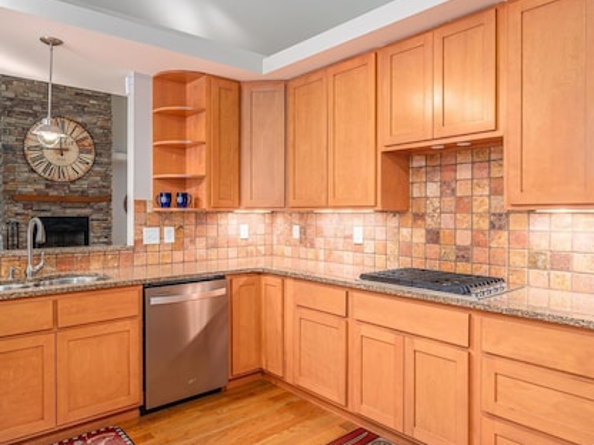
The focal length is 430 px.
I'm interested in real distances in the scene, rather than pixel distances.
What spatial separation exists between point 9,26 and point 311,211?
2380 millimetres

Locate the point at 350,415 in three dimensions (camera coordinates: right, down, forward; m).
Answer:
(0.33, 1.22, 2.70)

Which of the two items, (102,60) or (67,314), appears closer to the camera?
(67,314)

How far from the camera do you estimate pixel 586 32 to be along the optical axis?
6.12 ft

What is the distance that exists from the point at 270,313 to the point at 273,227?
3.31 feet

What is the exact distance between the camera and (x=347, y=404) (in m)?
2.63

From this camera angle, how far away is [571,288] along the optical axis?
7.16ft

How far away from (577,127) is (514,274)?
2.79ft

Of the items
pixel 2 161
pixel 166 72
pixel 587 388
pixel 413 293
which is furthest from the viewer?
pixel 2 161

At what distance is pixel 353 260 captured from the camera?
3264 mm

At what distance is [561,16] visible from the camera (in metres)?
1.94

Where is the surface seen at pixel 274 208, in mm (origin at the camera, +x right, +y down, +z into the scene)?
(-183, -110, 3433)

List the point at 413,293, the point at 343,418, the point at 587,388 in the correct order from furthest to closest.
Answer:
the point at 343,418 → the point at 413,293 → the point at 587,388

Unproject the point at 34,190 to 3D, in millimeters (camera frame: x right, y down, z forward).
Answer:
(-3979, -487, 6340)

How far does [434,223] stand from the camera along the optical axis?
276cm

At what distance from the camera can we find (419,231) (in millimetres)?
2841

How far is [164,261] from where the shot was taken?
3.36 m

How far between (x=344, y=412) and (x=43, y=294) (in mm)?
1926

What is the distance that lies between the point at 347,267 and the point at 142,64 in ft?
6.88

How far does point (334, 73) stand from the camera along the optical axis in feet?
9.87

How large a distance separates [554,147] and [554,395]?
1.08 meters

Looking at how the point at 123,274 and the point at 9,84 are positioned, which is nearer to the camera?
the point at 123,274

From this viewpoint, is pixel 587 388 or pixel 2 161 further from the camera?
pixel 2 161
